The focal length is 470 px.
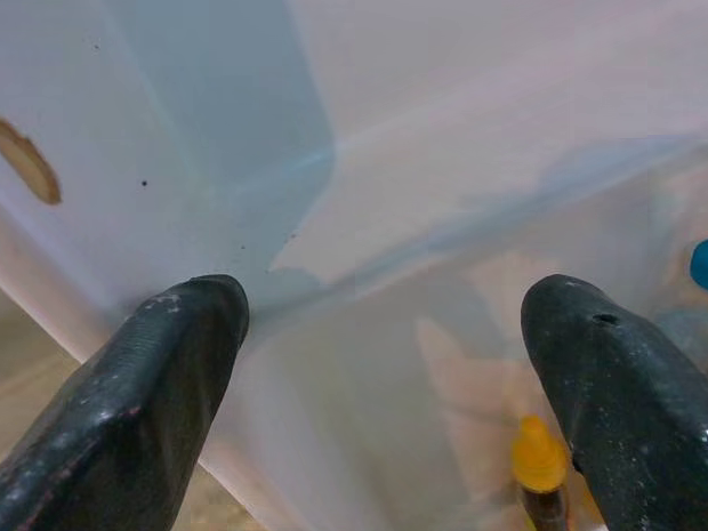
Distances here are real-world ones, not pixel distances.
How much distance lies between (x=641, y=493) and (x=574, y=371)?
0.020 meters

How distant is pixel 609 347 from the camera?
71mm

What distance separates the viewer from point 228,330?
92 millimetres

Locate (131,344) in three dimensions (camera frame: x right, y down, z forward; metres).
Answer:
(-0.033, 0.012, 0.069)

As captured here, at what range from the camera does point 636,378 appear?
64 millimetres

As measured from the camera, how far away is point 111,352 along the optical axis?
0.068 m

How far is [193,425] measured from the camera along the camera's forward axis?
0.074 meters

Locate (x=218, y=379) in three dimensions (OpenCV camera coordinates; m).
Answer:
(-0.024, 0.021, 0.085)

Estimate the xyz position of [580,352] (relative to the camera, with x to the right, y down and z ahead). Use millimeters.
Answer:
(38, 14, 77)

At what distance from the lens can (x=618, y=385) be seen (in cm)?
6.7

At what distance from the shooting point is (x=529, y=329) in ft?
0.316

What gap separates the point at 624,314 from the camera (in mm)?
76

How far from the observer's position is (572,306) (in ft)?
0.275
